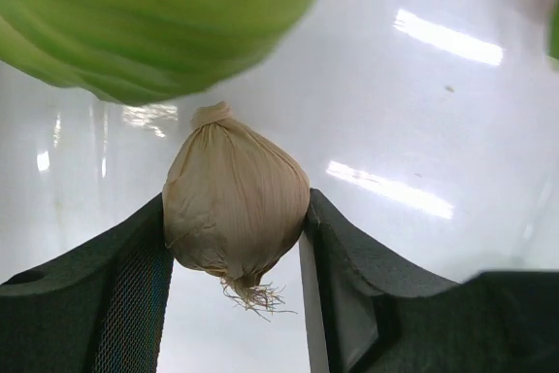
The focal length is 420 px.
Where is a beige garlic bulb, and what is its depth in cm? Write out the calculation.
Location: (236, 187)
Edges: (208, 272), (260, 135)
Size in the image = √((260 - 208)² + (272 - 135)²) = 147 px
True size ≈ 4.3 cm
Distance from the camera = focal length · true size / size in the image = 420 · 4.3 / 147 = 12.3 cm
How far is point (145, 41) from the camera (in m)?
0.08
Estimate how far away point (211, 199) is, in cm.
11.7
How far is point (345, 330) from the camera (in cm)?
7.3
